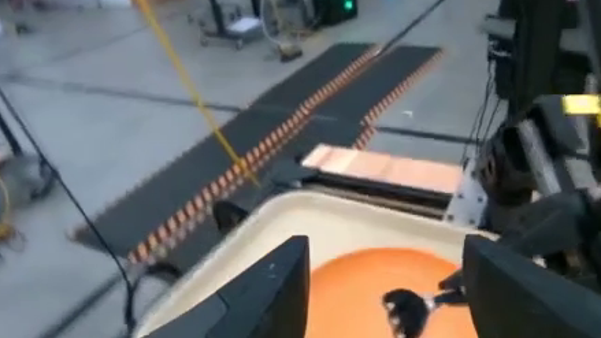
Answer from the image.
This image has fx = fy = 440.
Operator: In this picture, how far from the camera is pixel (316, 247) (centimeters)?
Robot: 63.6
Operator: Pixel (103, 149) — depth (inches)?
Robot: 125.7
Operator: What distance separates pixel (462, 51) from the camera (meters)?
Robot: 3.563
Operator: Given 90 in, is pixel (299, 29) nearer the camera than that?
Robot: Nope.
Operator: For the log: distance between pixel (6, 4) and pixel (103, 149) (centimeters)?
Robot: 413.3
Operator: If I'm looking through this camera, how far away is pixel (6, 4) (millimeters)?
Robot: 6010
